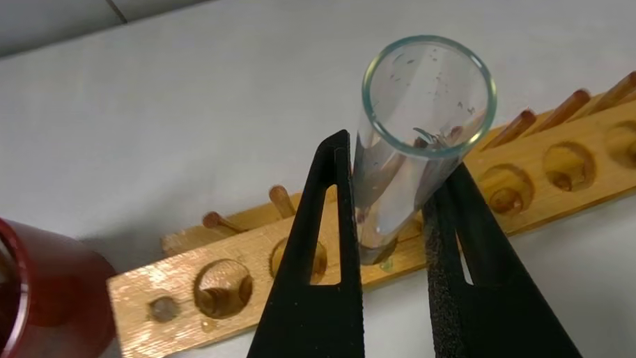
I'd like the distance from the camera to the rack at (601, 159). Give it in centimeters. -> Approx. 18.1cm
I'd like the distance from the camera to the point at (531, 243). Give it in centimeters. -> Approx. 25.8cm
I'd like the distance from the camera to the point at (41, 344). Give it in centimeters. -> Approx. 18.9cm
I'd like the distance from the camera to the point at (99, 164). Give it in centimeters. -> Approx. 28.8cm
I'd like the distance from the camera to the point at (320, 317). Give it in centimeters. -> Approx. 7.7cm
